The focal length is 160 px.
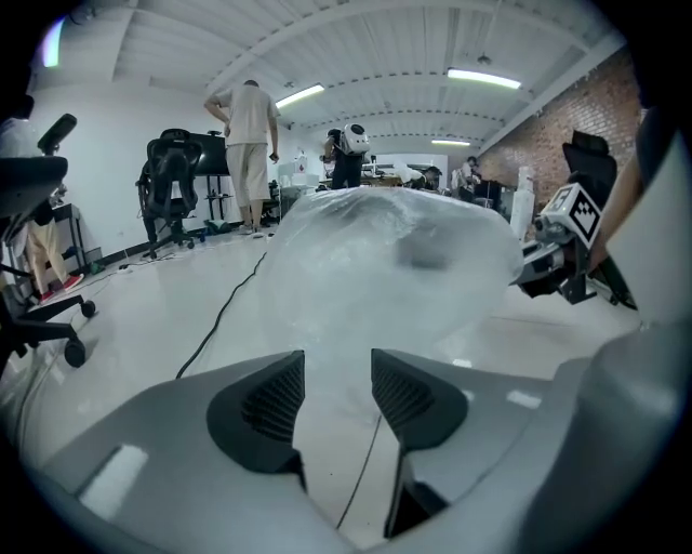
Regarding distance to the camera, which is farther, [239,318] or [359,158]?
[359,158]

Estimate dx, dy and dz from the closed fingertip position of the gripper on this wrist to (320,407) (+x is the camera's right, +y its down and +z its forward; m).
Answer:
(-0.036, 0.121, 0.070)

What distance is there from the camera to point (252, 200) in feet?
4.73

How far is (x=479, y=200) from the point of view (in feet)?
10.42

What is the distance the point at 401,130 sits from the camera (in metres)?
3.87

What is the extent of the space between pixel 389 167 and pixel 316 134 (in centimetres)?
269.7

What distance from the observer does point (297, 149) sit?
13.355 feet

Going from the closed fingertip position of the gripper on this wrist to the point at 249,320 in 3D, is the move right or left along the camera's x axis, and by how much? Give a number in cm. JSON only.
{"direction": "left", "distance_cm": 22.2}

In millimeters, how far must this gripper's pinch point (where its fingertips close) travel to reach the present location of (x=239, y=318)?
347

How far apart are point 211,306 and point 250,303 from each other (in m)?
0.12

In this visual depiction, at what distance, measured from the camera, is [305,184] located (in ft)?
10.23

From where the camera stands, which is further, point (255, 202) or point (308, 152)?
point (308, 152)

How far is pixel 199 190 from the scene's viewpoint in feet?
6.72

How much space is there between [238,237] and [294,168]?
3.04 meters

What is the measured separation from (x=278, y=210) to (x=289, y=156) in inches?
64.91

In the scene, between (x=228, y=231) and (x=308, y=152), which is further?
(x=308, y=152)

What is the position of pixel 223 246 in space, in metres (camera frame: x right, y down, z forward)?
(-0.995, -0.246, 1.182)

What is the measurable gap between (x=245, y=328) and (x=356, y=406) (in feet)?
0.89

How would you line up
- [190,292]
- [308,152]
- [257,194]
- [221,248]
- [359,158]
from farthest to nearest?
1. [308,152]
2. [359,158]
3. [257,194]
4. [221,248]
5. [190,292]

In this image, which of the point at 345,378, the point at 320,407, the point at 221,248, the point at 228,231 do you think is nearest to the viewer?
the point at 320,407

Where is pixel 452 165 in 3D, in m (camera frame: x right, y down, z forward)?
(3.652, -3.663, 4.177)

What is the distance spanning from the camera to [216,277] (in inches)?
22.51

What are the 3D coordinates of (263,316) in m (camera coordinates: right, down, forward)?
(-0.186, 0.097, 0.358)

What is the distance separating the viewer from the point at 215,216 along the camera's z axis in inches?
94.83

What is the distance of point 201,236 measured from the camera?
152.5cm

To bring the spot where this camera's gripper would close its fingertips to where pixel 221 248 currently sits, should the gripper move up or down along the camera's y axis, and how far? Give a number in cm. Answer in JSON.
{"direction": "up", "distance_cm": 26.6}

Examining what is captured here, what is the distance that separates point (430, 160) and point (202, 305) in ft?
21.41
